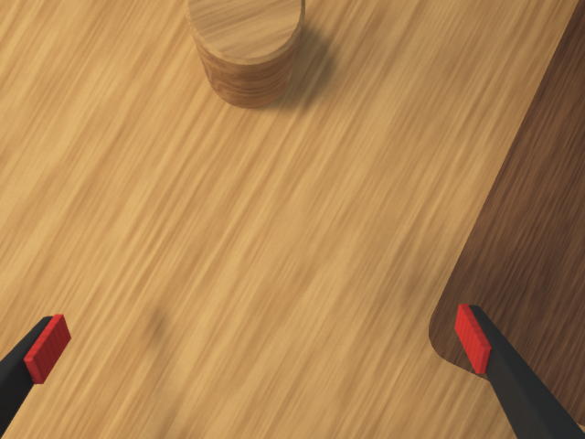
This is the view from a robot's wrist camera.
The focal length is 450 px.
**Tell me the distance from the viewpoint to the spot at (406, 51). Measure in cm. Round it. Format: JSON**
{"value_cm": 18}

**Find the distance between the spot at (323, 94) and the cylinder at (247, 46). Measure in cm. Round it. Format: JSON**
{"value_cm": 6}

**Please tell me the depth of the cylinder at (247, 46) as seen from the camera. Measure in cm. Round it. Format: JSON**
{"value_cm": 13}

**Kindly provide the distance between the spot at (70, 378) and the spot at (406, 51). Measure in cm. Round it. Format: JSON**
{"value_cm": 18}

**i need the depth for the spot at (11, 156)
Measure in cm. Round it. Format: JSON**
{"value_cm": 17}

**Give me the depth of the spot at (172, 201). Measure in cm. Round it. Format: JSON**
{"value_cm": 18}

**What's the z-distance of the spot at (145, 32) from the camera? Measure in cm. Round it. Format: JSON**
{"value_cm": 17}

